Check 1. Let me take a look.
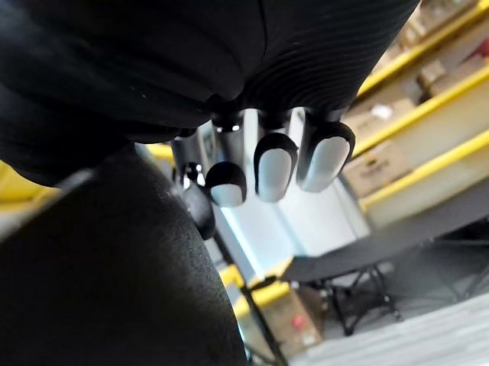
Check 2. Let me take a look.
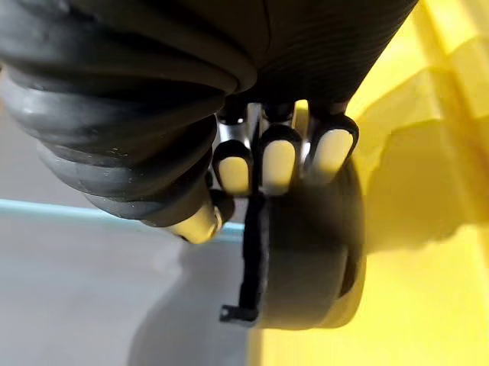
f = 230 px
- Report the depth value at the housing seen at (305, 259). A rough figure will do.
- 127 millimetres.
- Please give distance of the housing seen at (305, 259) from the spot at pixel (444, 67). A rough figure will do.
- 206 millimetres.
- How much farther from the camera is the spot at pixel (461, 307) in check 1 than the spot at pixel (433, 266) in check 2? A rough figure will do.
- 951 millimetres.
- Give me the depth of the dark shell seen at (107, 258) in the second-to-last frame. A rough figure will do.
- 49 millimetres.
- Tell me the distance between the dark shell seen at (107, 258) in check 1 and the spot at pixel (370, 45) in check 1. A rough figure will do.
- 87 millimetres.
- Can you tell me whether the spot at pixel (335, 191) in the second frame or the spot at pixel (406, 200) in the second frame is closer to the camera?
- The spot at pixel (335, 191) in the second frame.
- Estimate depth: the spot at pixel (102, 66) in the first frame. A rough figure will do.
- 48 millimetres.
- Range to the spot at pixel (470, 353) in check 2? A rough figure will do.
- 126 millimetres.
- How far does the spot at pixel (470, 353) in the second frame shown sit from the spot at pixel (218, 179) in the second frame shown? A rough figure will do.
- 172 millimetres.
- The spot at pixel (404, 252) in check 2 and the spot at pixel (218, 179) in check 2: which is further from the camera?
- The spot at pixel (404, 252) in check 2.
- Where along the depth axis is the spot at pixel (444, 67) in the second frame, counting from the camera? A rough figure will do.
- 189 millimetres.
